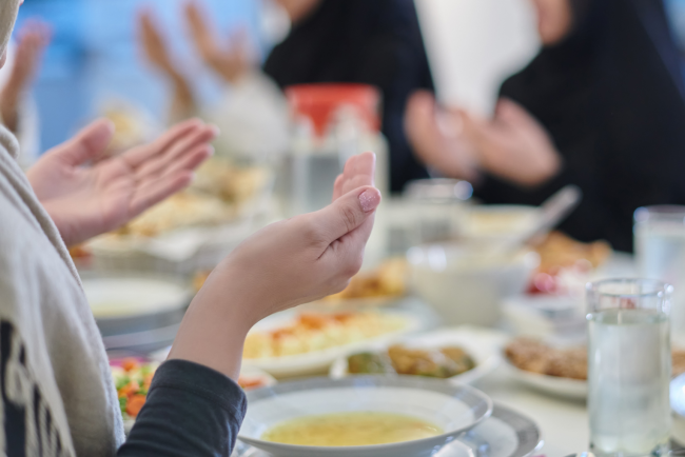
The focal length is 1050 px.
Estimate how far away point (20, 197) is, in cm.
71.4
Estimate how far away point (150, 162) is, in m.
1.031
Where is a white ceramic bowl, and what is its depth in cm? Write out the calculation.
Location: (445, 339)
Opposite edges: (331, 366), (497, 350)
Span in the image = √((497 - 331)² + (366 - 350)²) = 167 px
Physical span ≈ 17.9 cm
Depth = focal length × physical span / span in the image = 1050 × 17.9 / 167 = 112.5 cm
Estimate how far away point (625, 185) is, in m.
2.217
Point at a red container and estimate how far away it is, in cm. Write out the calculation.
Location: (334, 100)
Opposite edges: (288, 100), (379, 105)
Span in the image = √((379 - 288)² + (105 - 100)²) = 91 px
Physical span ≈ 14.8 cm
Depth = focal length × physical span / span in the image = 1050 × 14.8 / 91 = 170.8 cm
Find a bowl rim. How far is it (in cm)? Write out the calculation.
Location: (371, 383)
Opposite edges: (238, 432), (491, 400)
Span in the image = √((491 - 238)² + (432 - 400)²) = 255 px
Physical span ≈ 22.5 cm
Depth = focal length × physical span / span in the image = 1050 × 22.5 / 255 = 92.6 cm
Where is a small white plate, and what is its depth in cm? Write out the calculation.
Location: (327, 354)
Opposite edges: (242, 362), (424, 324)
Span in the image = √((424 - 242)² + (362 - 324)²) = 186 px
Physical span ≈ 19.5 cm
Depth = focal length × physical span / span in the image = 1050 × 19.5 / 186 = 110.1 cm
